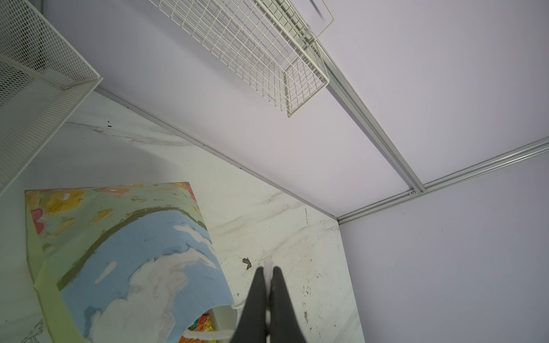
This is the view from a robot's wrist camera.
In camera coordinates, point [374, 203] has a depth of 93.5 cm.
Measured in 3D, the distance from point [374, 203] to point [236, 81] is 83.4 cm.
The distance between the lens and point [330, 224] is 94.2 cm.
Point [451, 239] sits 71.7 cm from the camera.
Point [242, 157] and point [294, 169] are 19.9 cm apart.
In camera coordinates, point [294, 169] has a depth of 71.6 cm.
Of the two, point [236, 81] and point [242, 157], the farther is point [242, 157].
